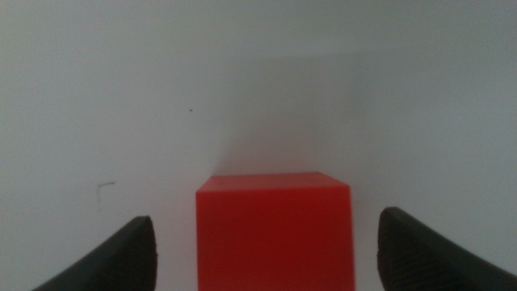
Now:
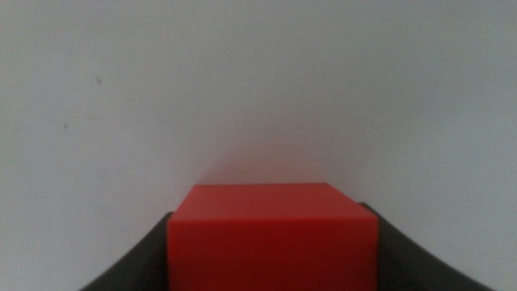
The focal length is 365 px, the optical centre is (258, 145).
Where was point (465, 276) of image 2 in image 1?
on the gripper
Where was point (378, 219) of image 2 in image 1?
on the gripper
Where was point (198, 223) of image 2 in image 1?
moved
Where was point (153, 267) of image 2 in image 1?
on the gripper
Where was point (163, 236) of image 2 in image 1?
on the gripper
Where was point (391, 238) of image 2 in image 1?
on the gripper
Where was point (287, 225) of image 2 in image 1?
moved
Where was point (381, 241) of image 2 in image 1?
on the gripper
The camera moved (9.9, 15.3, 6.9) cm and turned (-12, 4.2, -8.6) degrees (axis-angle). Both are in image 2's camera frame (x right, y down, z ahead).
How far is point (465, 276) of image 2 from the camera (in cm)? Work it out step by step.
In image 1: it moves with the camera, so can't triangulate
Depth: about 7.6 cm
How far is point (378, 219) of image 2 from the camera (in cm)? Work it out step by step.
In image 1: it moves with the camera, so can't triangulate
Depth: about 10.7 cm
